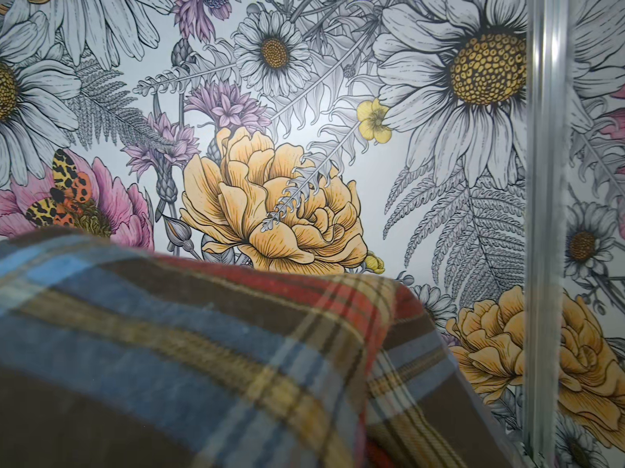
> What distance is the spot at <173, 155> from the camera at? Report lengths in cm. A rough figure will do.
48 cm
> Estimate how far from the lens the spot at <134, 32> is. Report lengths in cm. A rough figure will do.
45 cm
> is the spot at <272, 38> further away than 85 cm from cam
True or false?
false
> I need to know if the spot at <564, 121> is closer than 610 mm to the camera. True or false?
true
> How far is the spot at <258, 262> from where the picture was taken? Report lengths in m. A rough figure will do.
0.51 m
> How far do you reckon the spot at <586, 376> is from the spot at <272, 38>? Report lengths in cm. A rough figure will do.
71 cm
